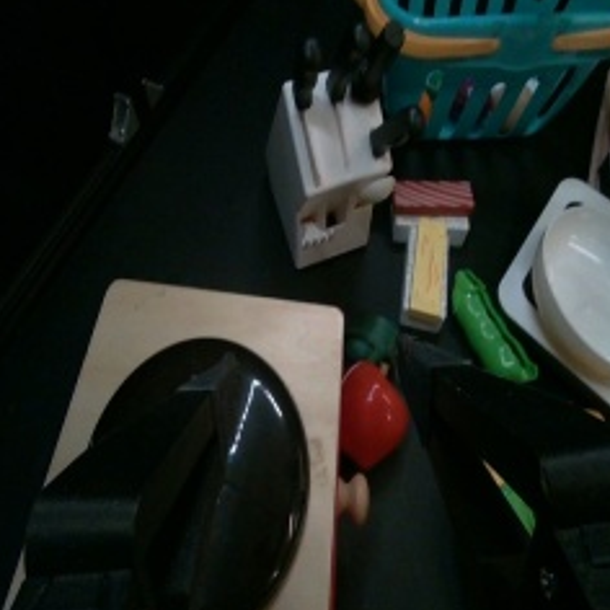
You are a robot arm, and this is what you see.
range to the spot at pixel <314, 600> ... 0.177 m.
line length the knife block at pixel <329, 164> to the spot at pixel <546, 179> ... 0.259 m.
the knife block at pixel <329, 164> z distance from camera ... 0.273 m.
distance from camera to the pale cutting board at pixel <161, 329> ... 0.226 m.
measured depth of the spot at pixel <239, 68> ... 0.457 m.
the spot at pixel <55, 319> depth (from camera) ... 0.347 m.
